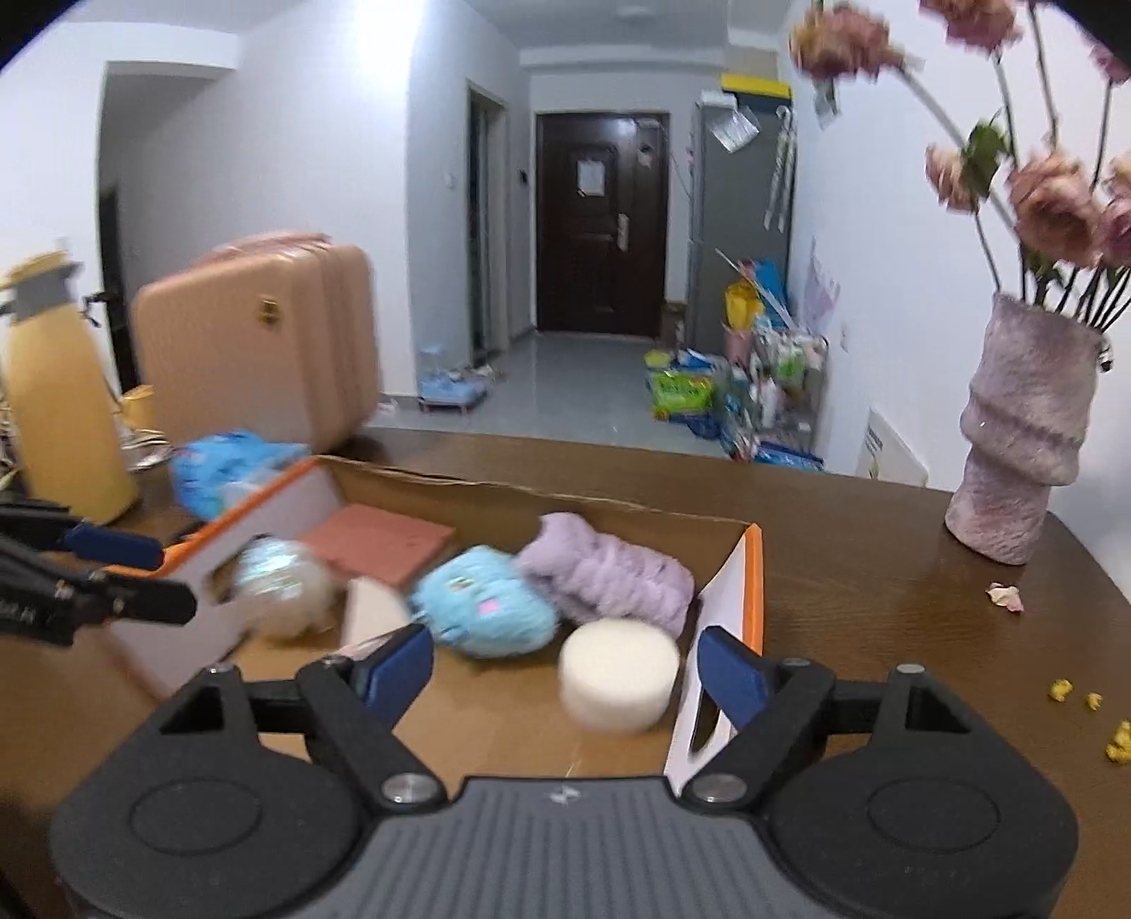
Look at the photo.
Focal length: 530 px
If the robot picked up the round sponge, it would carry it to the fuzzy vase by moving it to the right in the frame.
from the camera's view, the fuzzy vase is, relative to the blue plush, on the right.
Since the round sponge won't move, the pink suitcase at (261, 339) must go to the right in the image to meet it.
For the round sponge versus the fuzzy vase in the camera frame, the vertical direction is down.
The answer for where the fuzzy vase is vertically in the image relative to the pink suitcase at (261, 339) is down.
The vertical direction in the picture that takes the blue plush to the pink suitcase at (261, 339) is up.
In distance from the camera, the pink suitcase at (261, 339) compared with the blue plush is farther.
